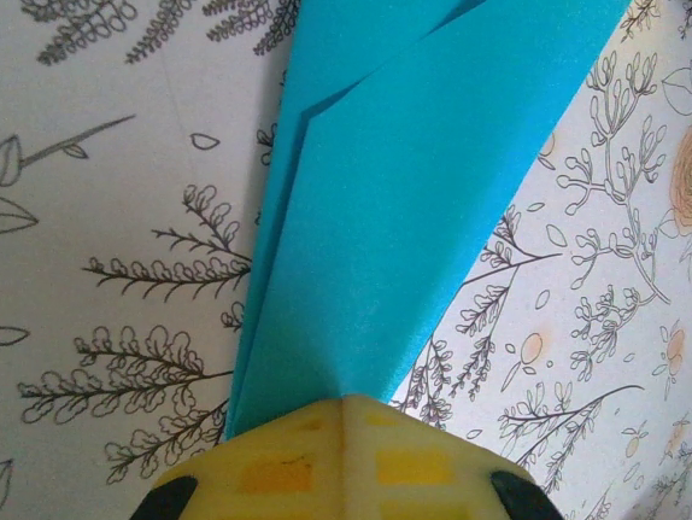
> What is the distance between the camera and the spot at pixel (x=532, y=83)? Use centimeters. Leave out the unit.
9.8
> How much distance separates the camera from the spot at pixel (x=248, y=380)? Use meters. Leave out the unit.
0.082
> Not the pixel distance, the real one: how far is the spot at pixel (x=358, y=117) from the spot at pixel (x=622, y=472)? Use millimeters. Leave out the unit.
179
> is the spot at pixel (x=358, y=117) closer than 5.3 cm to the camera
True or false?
False
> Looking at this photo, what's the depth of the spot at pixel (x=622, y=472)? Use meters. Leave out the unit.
0.181
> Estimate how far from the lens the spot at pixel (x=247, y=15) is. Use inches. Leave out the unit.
2.7
